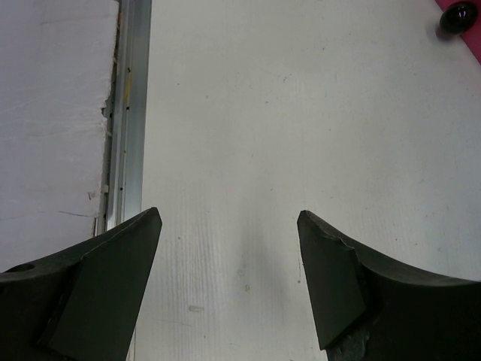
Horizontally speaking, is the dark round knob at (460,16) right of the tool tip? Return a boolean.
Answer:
True
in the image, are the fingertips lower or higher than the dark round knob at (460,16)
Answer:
Lower
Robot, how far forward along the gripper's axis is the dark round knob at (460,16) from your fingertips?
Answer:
Approximately 22.5 cm
